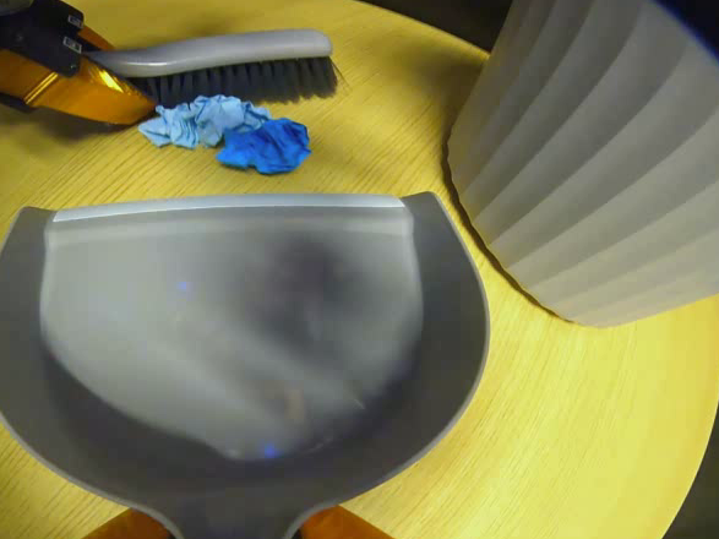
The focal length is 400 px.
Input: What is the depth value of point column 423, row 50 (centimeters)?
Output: 33.6cm
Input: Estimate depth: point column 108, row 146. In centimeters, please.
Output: 20.3cm
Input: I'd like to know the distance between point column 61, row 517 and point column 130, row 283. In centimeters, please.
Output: 13.7cm
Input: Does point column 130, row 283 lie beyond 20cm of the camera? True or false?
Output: False
